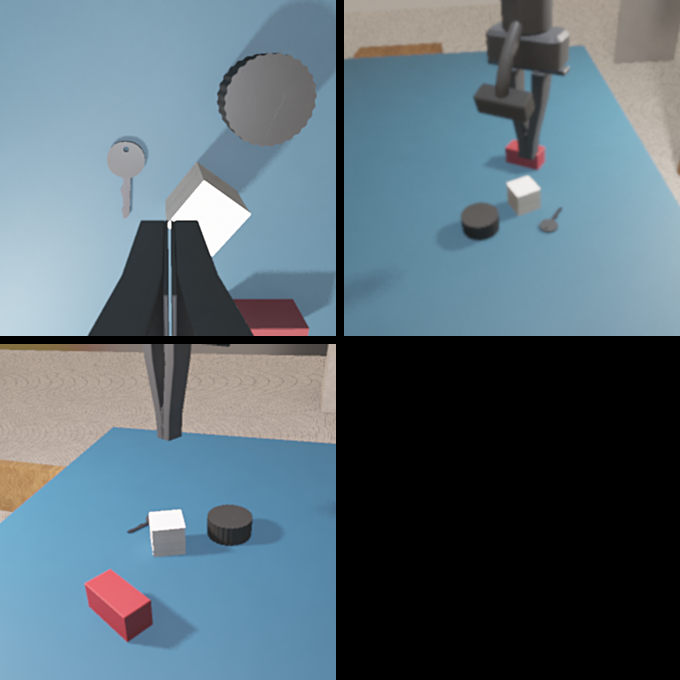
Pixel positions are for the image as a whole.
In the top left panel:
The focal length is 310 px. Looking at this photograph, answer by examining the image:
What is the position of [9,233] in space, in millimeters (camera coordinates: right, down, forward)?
(-118, 48, 230)

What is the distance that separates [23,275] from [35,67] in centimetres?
15.8

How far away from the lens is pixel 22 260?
238mm

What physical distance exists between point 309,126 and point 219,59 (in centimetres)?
7.7

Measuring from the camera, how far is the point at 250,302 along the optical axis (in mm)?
251

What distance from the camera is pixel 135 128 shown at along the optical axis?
0.21 m

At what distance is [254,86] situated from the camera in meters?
0.18

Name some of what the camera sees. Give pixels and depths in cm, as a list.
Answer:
- cap (267,98): 17.8 cm
- cube (207,205): 18.6 cm
- key (126,167): 21.2 cm
- block (273,317): 23.6 cm

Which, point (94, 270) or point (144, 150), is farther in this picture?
point (94, 270)

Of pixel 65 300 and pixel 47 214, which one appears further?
pixel 65 300

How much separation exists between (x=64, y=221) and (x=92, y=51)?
0.12 metres

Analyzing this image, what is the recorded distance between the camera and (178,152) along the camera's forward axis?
0.699 ft

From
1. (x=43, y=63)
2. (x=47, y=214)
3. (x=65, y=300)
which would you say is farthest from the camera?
(x=65, y=300)

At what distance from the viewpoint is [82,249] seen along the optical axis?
0.775 feet

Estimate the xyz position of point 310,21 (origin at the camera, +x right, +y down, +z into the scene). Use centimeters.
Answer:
(8.7, -8.9, 18.8)

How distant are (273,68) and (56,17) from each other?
130mm

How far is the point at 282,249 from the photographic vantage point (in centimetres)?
24.1

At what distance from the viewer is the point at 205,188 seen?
182 millimetres
